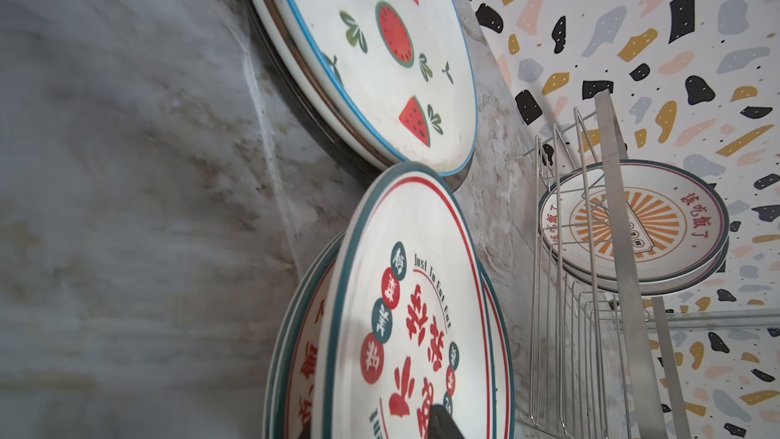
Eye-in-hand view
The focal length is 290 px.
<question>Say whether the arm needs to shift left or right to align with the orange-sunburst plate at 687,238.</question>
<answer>right</answer>
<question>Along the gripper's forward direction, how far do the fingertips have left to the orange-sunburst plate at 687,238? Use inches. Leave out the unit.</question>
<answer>8.9</answer>
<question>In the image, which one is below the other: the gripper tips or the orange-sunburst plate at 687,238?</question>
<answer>the gripper tips</answer>
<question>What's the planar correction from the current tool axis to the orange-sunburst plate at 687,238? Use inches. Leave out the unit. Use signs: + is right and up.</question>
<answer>[13.2, -1.4]</answer>
